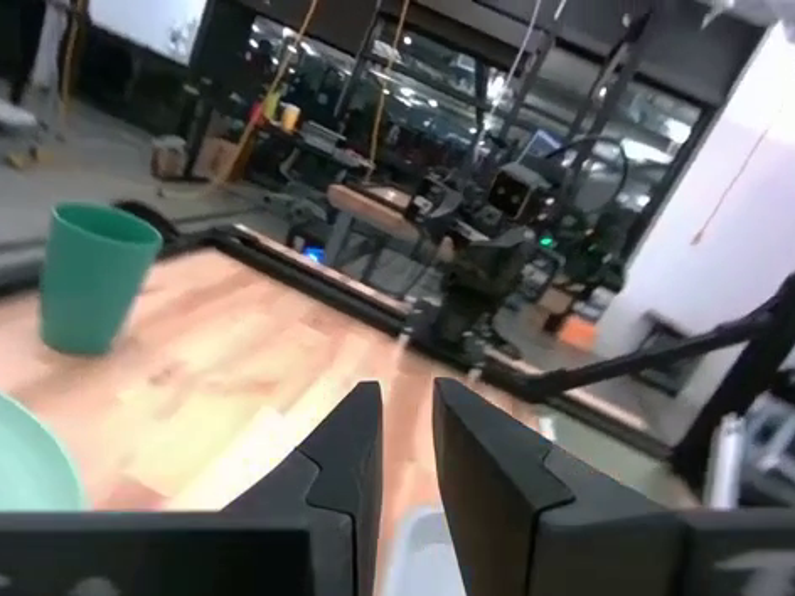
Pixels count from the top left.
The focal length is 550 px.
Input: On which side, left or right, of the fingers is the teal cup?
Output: Left
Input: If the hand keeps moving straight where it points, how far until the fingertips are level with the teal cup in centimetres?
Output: Approx. 27.9 centimetres
